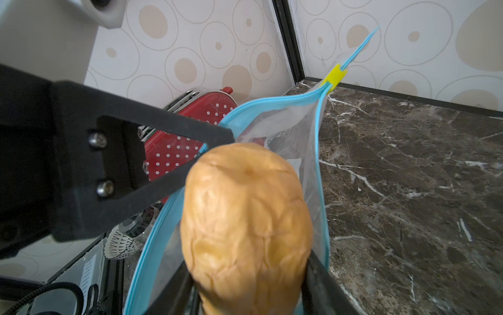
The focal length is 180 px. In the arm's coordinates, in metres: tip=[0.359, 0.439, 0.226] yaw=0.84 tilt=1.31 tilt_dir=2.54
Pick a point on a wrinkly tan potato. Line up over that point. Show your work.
Wrinkly tan potato: at (245, 218)
Spot straight below the gripper: (251, 256)
Offset right in the picture ≈ 0.016 m, ignoring height (the point only appears left of the landing spot because of the viewpoint)
Offset up in the picture ≈ -0.004 m
Picture right, in the arm's axes = (cos(yaw), sin(yaw)) = (cos(0.84), sin(0.84)) = (0.667, 0.745)
Picture up, in the arm's axes = (-sin(yaw), cos(yaw)) = (-0.745, 0.667)
Move = offset right · picture right + offset up · picture up = 0.016 · (0.667, 0.745) + (-0.004) · (-0.745, 0.667) = (0.014, 0.009) m
New position = tip + move = (0.359, 0.439) + (0.014, 0.009) = (0.373, 0.448) m
Distance to move = √(0.014² + 0.009²) = 0.017 m
Already lined up (within 0.02 m)? 0.017 < 0.02, so yes
